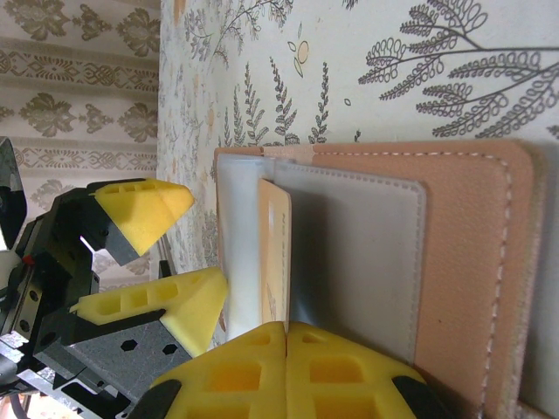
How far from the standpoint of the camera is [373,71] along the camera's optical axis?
8.4 centimetres

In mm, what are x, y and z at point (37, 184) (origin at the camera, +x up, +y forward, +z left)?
(41, 563, 409)

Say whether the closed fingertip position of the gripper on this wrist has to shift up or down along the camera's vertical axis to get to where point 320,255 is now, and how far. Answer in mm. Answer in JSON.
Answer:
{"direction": "up", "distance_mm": 22}

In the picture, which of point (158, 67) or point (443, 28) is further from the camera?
point (158, 67)

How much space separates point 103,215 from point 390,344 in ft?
0.705

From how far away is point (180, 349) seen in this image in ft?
0.483

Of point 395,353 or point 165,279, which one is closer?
point 395,353

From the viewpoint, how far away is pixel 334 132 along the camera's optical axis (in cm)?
10.0

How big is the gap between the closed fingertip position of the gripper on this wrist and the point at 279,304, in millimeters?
10

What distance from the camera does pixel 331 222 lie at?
0.096 m

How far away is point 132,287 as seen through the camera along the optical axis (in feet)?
0.498

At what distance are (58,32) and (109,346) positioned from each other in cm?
54.1

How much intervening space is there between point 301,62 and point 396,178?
6.4cm

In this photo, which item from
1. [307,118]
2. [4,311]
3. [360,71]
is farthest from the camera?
[4,311]

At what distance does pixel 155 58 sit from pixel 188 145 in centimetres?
33.7

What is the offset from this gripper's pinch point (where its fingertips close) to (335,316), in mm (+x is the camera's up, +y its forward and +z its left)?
(5, 3, -14)

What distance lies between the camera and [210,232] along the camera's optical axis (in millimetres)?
236

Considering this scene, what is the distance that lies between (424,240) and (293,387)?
37 mm

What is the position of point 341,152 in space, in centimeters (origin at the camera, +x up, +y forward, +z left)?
(1.5, 9.2, -1.6)

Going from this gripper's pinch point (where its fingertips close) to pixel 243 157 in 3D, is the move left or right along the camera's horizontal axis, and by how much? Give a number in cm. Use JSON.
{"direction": "left", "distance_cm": 1.8}

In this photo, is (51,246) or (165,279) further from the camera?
(51,246)

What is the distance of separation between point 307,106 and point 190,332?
0.105 metres

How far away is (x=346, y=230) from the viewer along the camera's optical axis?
3.55 inches

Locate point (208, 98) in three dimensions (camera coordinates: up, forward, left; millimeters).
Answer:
(76, 234, 51)

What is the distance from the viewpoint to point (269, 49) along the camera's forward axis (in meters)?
0.140

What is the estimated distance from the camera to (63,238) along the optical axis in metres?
0.201

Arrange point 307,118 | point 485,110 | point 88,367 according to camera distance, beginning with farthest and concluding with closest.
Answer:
point 88,367 > point 307,118 > point 485,110
